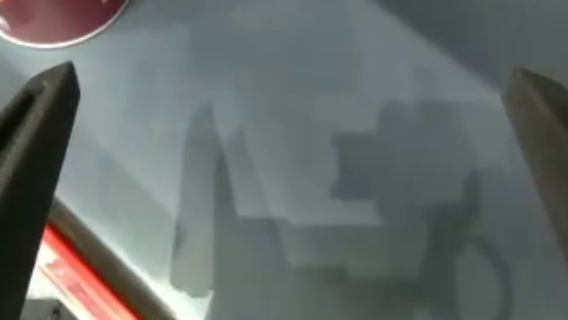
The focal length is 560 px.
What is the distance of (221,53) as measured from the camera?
0.230 m

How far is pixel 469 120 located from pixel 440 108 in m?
0.012

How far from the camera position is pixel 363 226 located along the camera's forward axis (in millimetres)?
214

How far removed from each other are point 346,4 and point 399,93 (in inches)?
1.81

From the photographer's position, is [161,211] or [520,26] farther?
[520,26]

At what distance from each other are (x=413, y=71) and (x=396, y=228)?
0.066 m

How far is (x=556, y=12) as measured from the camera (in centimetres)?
24.2

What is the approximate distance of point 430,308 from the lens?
0.208 metres

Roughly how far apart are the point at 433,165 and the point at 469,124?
0.077 ft

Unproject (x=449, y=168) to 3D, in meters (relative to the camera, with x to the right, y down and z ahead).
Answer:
(0.064, 0.003, 0.222)

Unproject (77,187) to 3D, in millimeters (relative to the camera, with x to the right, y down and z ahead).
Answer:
(-79, 10, 212)

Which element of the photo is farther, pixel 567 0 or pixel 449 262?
pixel 567 0

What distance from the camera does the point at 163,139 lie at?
218 mm

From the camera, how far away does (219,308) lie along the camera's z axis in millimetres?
203

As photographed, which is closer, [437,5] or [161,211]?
[161,211]

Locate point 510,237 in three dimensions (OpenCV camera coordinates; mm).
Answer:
(84, 28, 216)

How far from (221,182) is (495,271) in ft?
0.348

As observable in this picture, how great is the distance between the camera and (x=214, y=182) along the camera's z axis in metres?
0.215

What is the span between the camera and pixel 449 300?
0.209 metres

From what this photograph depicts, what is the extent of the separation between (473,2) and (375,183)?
9.4cm

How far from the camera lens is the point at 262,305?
205 millimetres
